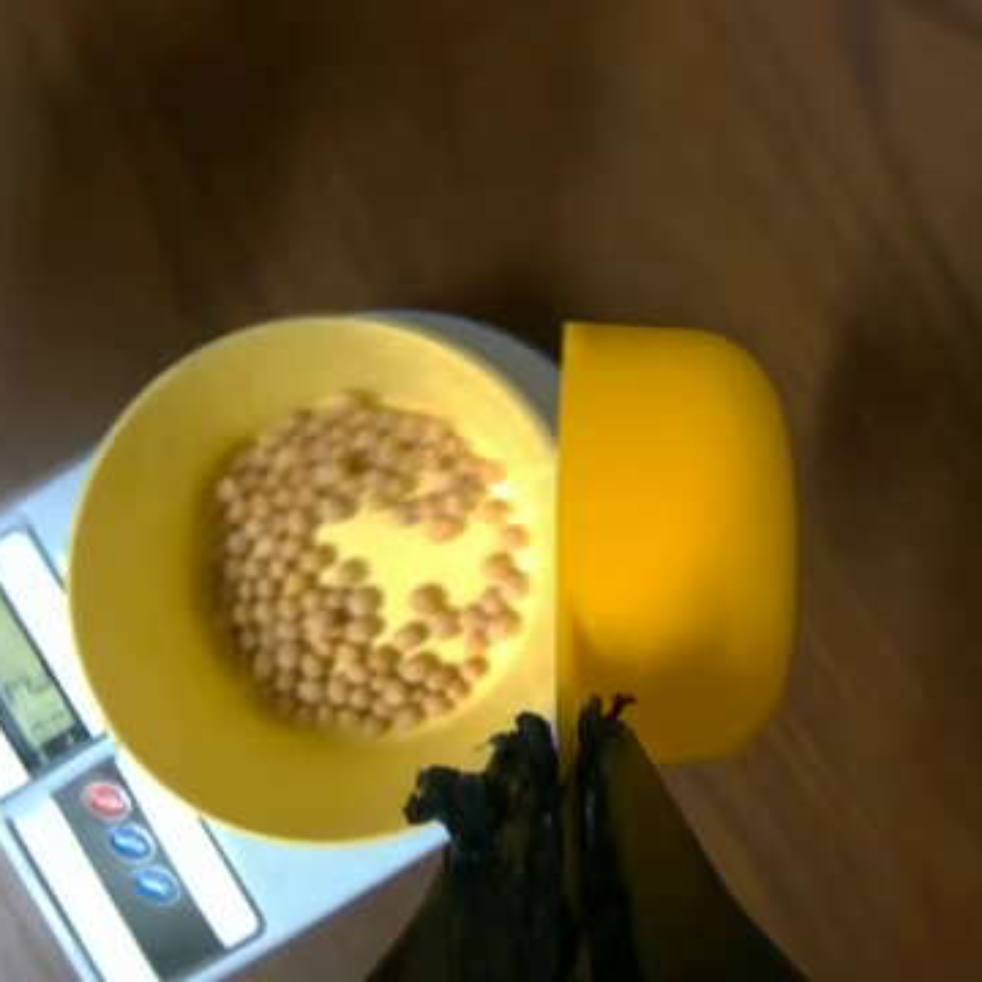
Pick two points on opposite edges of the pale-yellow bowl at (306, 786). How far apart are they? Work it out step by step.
Actual size ≈ 11.8 cm
Edge pixels: (312, 320), (312, 841)
Apparent size = 841 - 320 = 521 px
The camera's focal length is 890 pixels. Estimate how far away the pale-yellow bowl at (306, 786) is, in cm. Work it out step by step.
Depth = focal length × actual size / apparent size = 890 × 11.8 / 521 = 20.2 cm
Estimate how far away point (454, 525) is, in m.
0.234
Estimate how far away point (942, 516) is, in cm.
28.3
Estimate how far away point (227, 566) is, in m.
0.236
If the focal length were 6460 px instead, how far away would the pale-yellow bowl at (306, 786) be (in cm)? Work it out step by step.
Depth = focal length × actual size / apparent size = 6460 × 11.8 / 521 = 146.3 cm
